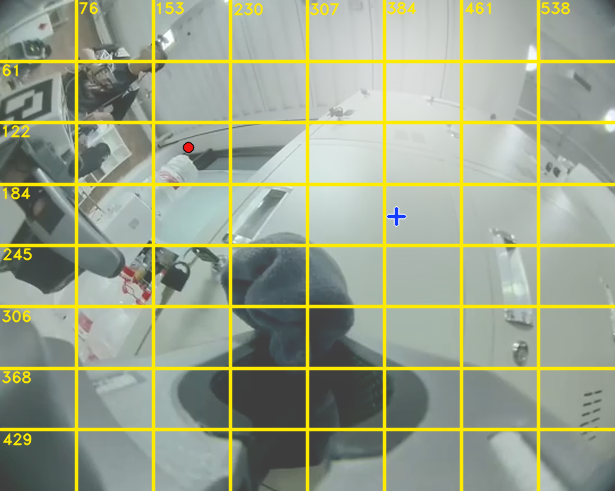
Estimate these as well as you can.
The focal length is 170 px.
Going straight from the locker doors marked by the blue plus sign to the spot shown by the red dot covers 4143 mm.
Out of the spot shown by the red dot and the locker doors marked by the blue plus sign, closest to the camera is the locker doors marked by the blue plus sign.
